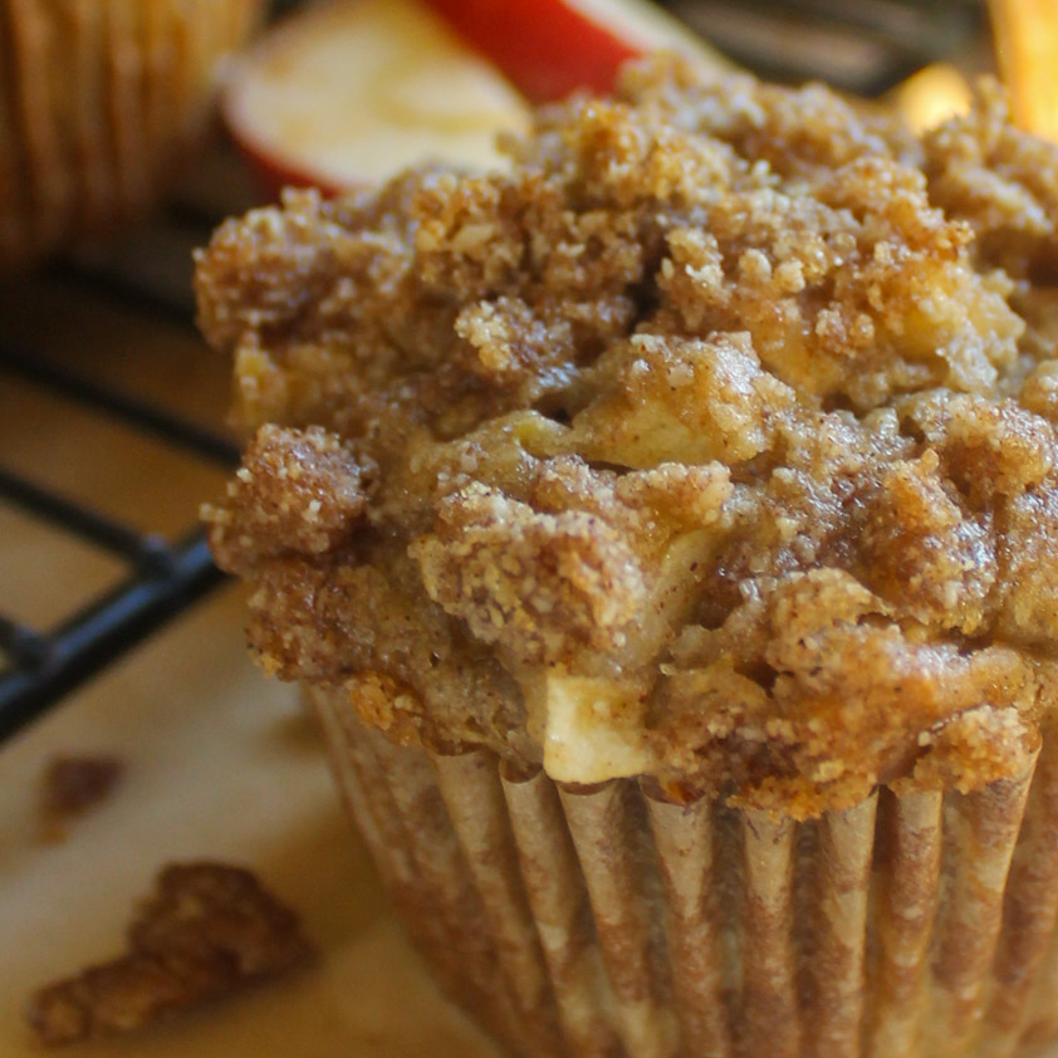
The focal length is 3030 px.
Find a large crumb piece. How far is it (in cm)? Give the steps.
Position in the image: (177, 954)
Edge pixels: (34, 1029), (280, 902)
Size in pixels = √((280 − 34)² + (1029 − 902)²) = 277 px
Actual size ≈ 2.1 cm
Distance = focal length × actual size / size in pixels = 3030 × 2.1 / 277 = 23.0 cm
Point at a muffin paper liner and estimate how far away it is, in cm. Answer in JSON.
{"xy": [787, 909], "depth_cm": 20.4}
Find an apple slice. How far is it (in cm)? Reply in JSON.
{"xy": [534, 0], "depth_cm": 29.3}
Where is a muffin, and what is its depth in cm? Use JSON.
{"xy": [778, 574], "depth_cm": 19.2}
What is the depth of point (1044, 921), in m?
0.213
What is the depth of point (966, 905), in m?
0.208
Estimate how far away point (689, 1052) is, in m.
0.214
